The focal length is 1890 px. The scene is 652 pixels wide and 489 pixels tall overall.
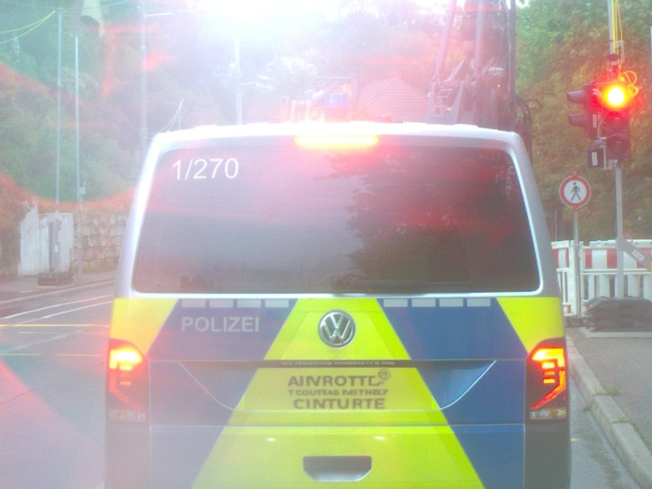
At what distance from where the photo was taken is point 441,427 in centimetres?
699

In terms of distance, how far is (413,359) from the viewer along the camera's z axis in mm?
6977

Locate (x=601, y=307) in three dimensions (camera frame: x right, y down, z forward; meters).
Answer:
(3.30, 0.74, 22.56)

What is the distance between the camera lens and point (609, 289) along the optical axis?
26.3m

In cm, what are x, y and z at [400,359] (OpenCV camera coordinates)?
(27, 42, 698)

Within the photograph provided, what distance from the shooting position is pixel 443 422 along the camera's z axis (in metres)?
6.99

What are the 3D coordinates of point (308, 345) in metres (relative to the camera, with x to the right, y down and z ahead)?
(-0.06, 0.37, 7.01)

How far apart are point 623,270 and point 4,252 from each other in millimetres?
22056

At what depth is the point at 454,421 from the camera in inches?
274

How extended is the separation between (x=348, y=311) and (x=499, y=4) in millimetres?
50780

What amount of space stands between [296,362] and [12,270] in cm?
3786

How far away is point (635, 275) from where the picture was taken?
2249cm

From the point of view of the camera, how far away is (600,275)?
79.1ft

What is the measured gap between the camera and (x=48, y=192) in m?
46.7

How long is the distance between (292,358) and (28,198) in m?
38.3

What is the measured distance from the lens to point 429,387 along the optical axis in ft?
23.0
